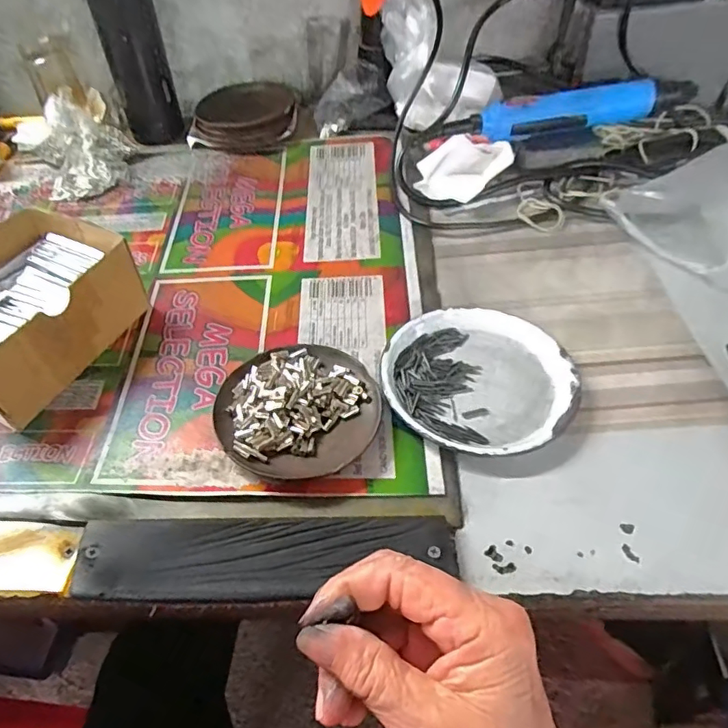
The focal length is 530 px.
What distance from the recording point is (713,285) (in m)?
0.470

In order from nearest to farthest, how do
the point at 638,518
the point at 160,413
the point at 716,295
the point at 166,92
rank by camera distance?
the point at 638,518
the point at 160,413
the point at 716,295
the point at 166,92

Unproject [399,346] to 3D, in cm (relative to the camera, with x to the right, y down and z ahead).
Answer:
(2.5, -1.1, 41.6)

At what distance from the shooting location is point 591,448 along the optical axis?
1.214 ft

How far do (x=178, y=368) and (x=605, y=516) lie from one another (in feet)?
1.046

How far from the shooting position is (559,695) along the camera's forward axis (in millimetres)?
847

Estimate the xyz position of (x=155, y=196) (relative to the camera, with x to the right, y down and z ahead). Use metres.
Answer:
(-0.229, -0.181, 0.578)

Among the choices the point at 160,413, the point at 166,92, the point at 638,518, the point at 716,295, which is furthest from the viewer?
the point at 166,92

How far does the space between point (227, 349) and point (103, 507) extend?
160mm

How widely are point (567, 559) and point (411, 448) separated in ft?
0.375

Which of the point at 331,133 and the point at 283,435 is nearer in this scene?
the point at 283,435

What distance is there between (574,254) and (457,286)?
0.115 metres

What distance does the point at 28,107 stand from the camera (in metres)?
0.672

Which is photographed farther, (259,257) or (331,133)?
(331,133)

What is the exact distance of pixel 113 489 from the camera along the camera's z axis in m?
0.334

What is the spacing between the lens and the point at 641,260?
19.79 inches

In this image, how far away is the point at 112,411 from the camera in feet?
1.258

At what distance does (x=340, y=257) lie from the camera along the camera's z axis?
50.6 cm

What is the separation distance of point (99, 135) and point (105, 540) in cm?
48.1

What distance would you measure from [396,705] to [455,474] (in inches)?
7.55

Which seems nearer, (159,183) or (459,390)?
(459,390)

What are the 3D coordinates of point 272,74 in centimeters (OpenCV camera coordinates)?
(-11.5, -34.5, 67.5)

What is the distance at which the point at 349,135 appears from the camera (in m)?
0.649
